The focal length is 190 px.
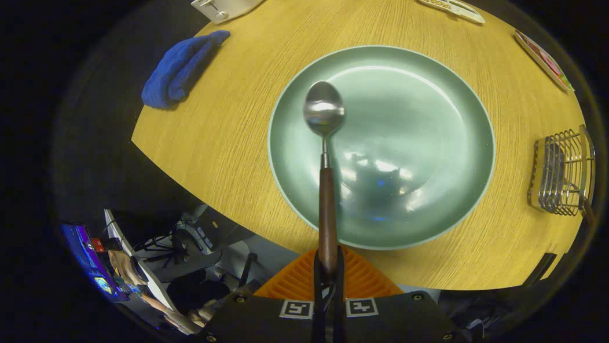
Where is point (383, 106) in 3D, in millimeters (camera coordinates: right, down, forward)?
(75, -73, 162)

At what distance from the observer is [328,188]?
14.4 cm

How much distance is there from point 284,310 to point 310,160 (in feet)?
0.47

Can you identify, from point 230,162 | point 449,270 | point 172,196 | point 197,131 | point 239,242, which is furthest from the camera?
point 239,242

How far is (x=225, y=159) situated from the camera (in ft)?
0.72

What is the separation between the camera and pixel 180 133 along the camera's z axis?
0.26m

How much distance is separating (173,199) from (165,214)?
0.17 metres

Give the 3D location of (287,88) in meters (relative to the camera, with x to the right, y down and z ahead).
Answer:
(-0.018, -0.089, 0.163)

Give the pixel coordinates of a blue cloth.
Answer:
[181,70]

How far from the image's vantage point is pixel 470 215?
0.13m

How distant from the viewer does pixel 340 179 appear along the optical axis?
16.9 centimetres

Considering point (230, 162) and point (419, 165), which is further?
point (230, 162)

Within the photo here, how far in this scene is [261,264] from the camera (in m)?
1.11

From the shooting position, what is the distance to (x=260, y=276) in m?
1.09

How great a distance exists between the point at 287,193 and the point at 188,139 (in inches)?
7.97

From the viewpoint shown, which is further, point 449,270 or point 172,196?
point 172,196

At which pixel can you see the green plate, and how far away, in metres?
[447, 75], 0.121 metres

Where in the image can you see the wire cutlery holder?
[563, 174]

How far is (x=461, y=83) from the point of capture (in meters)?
0.11

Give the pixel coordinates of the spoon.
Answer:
[325,133]

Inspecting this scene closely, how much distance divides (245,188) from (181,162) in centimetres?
13.9
